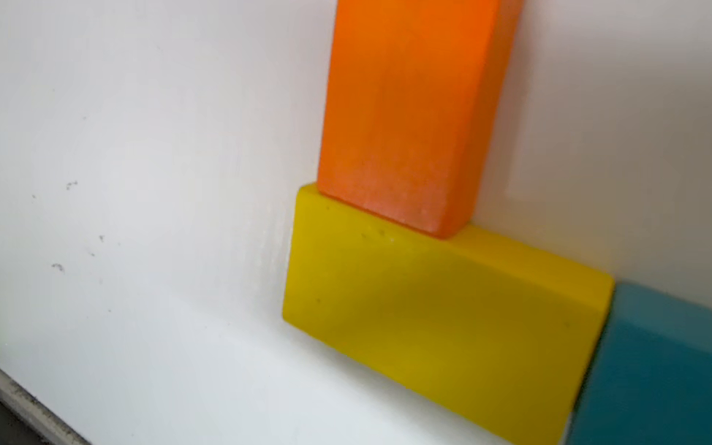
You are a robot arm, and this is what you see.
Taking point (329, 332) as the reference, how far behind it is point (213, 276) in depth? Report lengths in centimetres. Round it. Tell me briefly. 3 centimeters, approximately.
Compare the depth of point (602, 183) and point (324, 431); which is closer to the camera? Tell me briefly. Point (602, 183) is closer to the camera.
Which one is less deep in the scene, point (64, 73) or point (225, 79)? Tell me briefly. That would be point (225, 79).
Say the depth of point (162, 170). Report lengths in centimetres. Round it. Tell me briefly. Approximately 14 centimeters.
